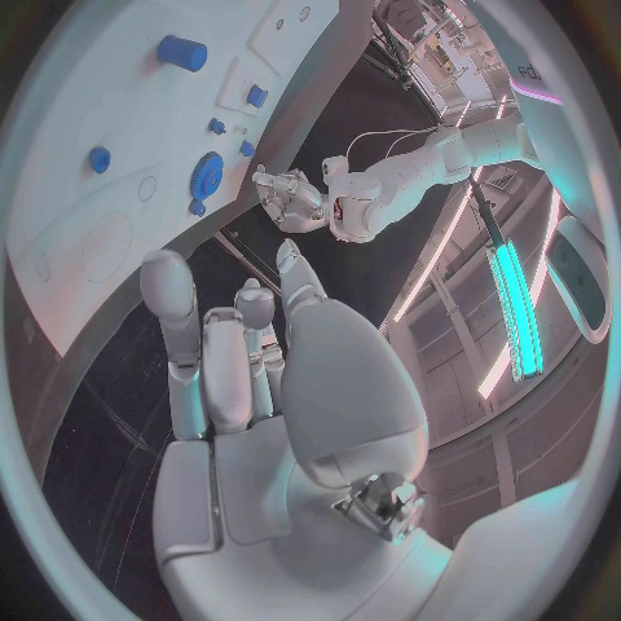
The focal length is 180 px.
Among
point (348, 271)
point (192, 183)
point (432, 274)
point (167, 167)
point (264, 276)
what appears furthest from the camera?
point (432, 274)

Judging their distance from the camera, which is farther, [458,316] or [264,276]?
[458,316]

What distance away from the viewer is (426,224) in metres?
1.126

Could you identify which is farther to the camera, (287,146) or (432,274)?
(432,274)

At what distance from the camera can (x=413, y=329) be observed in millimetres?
2652

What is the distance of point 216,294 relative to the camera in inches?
29.29

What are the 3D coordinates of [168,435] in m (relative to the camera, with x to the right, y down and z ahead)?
(-0.510, 0.376, 0.469)

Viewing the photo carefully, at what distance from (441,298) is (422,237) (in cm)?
145.6

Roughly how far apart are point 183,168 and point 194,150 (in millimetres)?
22

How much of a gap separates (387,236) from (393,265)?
19.3 centimetres

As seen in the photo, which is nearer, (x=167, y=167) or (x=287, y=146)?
(x=167, y=167)

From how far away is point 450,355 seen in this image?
2.039m

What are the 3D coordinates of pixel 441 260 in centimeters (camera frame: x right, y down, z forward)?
(272.0, -79.0, 277.6)

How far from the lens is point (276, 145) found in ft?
1.242

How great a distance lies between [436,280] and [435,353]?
917mm

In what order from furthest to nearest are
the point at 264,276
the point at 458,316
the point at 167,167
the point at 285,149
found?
the point at 458,316 > the point at 264,276 > the point at 285,149 > the point at 167,167

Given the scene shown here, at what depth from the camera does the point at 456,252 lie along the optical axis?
2.583 m

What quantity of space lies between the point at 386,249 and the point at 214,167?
122.3cm

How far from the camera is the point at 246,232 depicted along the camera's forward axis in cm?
95.7

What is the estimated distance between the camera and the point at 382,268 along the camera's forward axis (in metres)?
1.204

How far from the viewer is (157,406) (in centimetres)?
47.3

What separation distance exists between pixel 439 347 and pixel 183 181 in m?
3.094

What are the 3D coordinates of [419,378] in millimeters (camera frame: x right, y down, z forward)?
(1644, 779, 2100)
